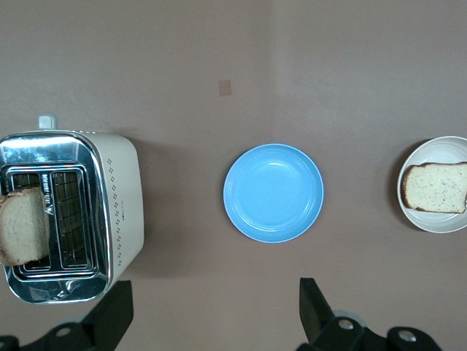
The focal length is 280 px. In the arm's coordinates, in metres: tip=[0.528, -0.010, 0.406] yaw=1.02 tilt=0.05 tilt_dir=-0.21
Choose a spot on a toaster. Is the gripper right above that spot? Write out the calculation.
Toaster: pixel (85, 172)
Where the gripper would land: (227, 183)
Error right in the image ≈ -0.192 m
Error up in the image ≈ 0.044 m
Image right, in the arm's axes = (cos(yaw), sin(yaw)) = (cos(1.02), sin(1.02)) = (0.523, 0.852)
Image up, in the arm's axes = (-sin(yaw), cos(yaw)) = (-0.852, 0.523)
Move = error right * image right + error up * image up = -0.192 * (0.523, 0.852) + 0.044 * (-0.852, 0.523) = (-0.138, -0.141) m
New position = tip + move = (0.528, -0.010) + (-0.138, -0.141) = (0.390, -0.151) m
Distance to move = sqrt((-0.138)^2 + (-0.141)^2) = 0.197 m
Lined up (within 0.02 m)? 0.197 >= 0.02, so no
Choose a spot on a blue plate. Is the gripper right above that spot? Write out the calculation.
Blue plate: pixel (273, 186)
Where the gripper would land: (227, 183)
Error right in the image ≈ 0.092 m
Error up in the image ≈ -0.013 m
Image right, in the arm's axes = (cos(yaw), sin(yaw)) = (cos(1.02), sin(1.02)) = (0.523, 0.852)
Image up, in the arm's axes = (-sin(yaw), cos(yaw)) = (-0.852, 0.523)
Move = error right * image right + error up * image up = 0.092 * (0.523, 0.852) + (-0.013) * (-0.852, 0.523) = (0.059, 0.072) m
New position = tip + move = (0.528, -0.010) + (0.059, 0.072) = (0.587, 0.062) m
Distance to move = sqrt(0.059^2 + 0.072^2) = 0.093 m
Lined up (within 0.02 m)? 0.093 >= 0.02, so no
